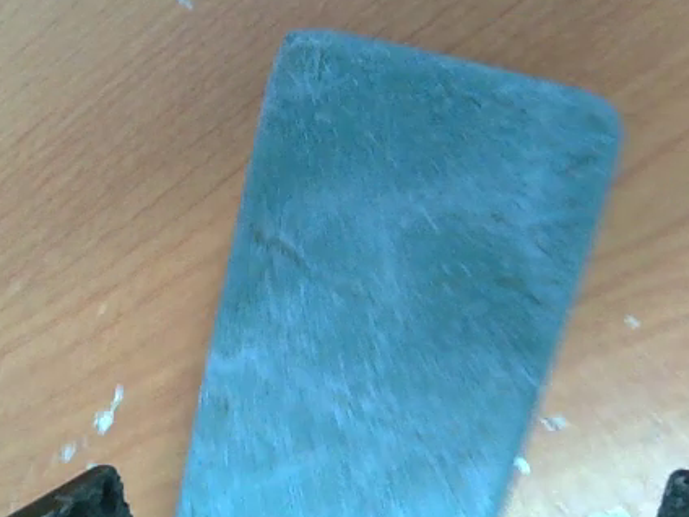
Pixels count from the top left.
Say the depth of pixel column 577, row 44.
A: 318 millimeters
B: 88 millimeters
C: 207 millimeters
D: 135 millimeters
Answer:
D
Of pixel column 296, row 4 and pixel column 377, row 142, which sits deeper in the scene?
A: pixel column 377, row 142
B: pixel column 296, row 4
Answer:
B
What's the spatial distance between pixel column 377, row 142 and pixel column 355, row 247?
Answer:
20 millimeters.
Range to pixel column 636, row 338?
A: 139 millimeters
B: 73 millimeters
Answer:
A
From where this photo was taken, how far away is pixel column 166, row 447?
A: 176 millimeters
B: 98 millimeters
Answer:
A
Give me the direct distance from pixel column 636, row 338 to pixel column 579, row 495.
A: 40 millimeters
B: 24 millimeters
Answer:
A
